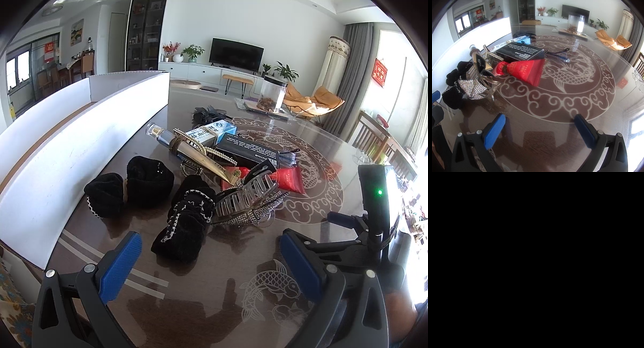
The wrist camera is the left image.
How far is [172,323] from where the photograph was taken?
11.1cm

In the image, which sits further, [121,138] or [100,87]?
[100,87]

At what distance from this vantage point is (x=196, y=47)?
2167 mm

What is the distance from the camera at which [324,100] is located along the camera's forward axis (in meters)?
1.64

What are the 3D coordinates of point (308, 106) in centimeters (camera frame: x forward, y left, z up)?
(149.3, -114.1, 91.7)

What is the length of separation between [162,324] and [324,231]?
0.25 m

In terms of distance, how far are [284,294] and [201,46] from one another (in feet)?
10.80

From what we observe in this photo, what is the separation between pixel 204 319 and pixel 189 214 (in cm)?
10.5

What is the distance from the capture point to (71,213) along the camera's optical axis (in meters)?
0.16

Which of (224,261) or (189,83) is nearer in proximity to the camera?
(224,261)

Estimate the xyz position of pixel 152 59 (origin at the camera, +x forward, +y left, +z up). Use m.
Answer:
(2.348, 1.086, 2.445)

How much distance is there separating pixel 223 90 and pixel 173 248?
288.0cm

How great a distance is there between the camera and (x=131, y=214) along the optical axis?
185 mm

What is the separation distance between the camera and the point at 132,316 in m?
0.11

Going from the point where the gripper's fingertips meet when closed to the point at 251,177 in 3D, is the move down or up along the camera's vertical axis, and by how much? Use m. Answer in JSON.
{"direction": "up", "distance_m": 0.044}

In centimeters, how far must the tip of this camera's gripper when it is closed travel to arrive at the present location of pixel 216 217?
5.5

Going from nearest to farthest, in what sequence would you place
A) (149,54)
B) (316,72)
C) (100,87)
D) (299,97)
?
(100,87), (299,97), (316,72), (149,54)

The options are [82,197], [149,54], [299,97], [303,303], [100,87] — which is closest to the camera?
[303,303]

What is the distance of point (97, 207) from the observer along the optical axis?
5.72 inches

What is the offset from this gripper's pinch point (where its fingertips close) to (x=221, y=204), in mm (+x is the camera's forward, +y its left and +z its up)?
(56, -14, 14)

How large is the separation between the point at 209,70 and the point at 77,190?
294.8 centimetres

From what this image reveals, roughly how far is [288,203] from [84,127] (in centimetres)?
30.9

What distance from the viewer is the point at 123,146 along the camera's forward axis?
10.68 inches

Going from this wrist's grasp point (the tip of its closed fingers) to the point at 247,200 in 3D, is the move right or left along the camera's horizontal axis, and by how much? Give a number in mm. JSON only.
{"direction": "right", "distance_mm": 41}

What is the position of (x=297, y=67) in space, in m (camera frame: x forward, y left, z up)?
(1.995, -1.520, 2.053)

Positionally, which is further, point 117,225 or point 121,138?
point 121,138

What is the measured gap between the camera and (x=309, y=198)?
0.25 m
